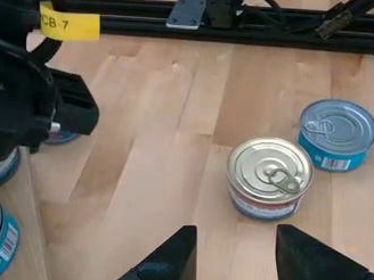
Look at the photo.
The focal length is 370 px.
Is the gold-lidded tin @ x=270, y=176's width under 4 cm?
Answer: No.
